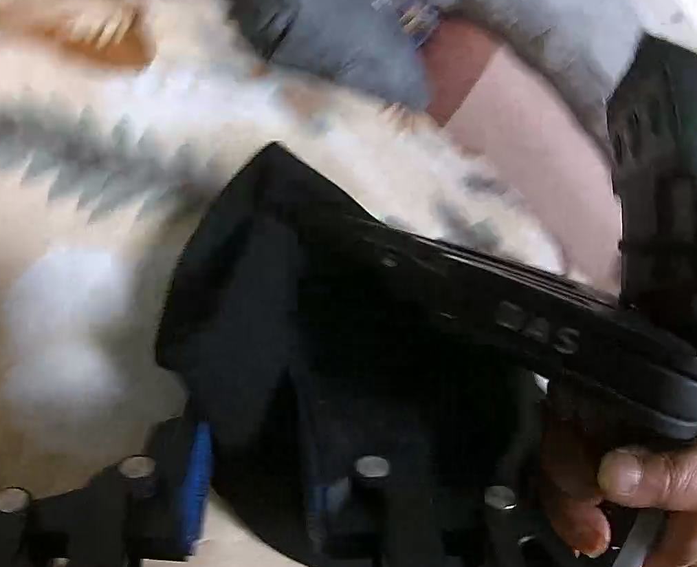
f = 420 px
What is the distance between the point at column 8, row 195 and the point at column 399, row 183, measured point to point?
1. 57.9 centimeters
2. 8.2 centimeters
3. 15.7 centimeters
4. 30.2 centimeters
4
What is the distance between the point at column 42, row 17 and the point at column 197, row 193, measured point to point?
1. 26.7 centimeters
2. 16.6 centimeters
2
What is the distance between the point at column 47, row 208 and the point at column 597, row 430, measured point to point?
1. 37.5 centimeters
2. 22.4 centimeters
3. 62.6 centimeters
2
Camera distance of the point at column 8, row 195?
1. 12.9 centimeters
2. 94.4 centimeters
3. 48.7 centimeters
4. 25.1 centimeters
1
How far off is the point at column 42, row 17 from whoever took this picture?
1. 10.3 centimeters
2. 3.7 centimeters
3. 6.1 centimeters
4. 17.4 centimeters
4
